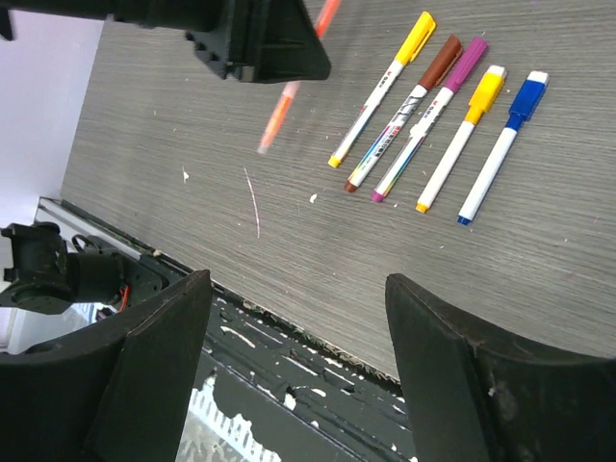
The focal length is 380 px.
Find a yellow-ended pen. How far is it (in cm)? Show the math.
Location: (493, 81)
Opposite edges: (420, 211), (501, 66)
Size in pixels = sqrt((501 - 420)**2 + (211 - 66)**2) = 166 px
Physical size ~ 11.3 cm
Depth = focal length * physical size / size in pixels = 380 * 11.3 / 166 = 25.9 cm
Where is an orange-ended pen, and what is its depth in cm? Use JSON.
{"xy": [283, 101], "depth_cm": 33.2}
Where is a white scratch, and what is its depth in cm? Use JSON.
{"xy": [244, 167], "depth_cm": 40.2}
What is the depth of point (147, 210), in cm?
49.2
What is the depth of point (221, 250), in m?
0.407
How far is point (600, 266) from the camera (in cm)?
22.5
